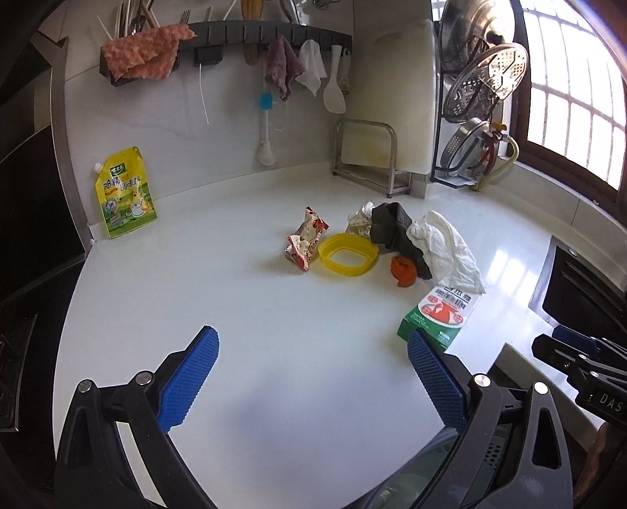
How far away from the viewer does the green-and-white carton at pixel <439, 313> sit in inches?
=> 8.0 inches.
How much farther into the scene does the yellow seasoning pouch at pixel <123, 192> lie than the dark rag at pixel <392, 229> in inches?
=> 3.1 inches.
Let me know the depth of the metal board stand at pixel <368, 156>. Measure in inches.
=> 21.0 inches.
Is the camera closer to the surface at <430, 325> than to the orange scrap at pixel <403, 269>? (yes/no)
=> Yes.
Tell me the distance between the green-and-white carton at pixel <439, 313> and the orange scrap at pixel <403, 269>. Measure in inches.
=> 3.1 inches.
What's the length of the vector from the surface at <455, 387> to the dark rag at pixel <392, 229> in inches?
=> 10.1 inches.
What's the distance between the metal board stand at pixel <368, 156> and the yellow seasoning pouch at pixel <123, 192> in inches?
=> 22.5 inches.
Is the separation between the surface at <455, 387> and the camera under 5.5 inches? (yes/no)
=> Yes.
